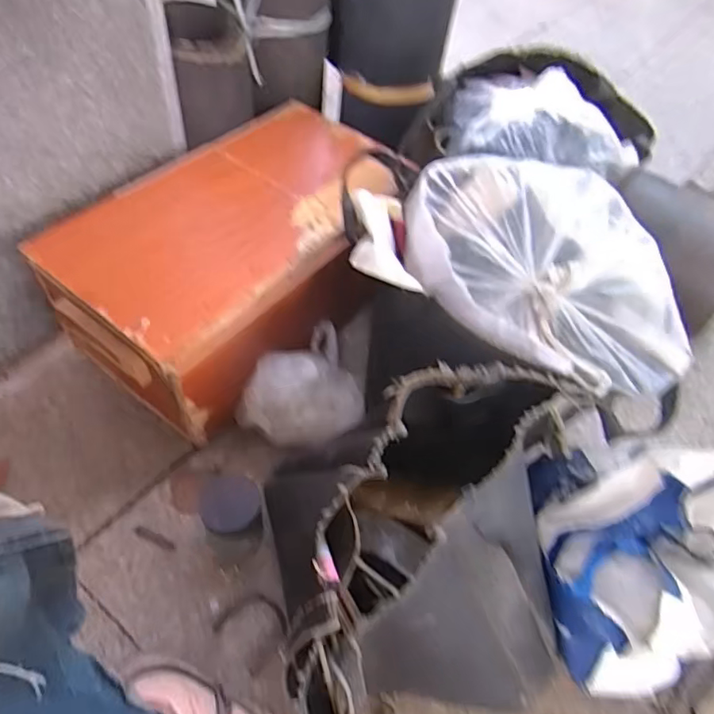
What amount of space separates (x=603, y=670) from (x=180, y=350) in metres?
0.536

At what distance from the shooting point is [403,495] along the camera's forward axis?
589 millimetres

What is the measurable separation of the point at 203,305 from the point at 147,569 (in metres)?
0.297

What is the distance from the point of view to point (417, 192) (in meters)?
0.583

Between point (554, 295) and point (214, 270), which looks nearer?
point (554, 295)

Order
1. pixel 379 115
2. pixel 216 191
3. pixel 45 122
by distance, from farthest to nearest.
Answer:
pixel 379 115, pixel 216 191, pixel 45 122

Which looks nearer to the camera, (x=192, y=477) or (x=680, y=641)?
(x=680, y=641)

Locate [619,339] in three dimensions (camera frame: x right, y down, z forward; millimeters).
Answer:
(251, -17, 528)

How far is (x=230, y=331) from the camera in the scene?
0.582 m

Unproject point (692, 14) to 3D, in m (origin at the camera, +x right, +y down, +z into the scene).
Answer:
(1.024, -1.046, 1.683)

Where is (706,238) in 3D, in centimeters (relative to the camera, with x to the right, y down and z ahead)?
(48.7, -16.5, 76.8)

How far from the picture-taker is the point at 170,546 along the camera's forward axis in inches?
24.53

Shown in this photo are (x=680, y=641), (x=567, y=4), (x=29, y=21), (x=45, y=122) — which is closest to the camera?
(x=680, y=641)

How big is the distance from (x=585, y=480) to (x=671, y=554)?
0.114 m

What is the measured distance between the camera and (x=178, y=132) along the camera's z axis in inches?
29.62

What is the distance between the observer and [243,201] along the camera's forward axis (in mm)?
702

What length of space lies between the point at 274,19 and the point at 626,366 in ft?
2.131

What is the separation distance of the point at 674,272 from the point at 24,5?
0.836 m

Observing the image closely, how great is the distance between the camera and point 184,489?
66.1cm

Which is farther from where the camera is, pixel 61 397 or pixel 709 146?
pixel 709 146

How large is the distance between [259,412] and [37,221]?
0.349m

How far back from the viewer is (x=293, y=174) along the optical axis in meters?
0.735

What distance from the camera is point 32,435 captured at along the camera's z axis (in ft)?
2.245
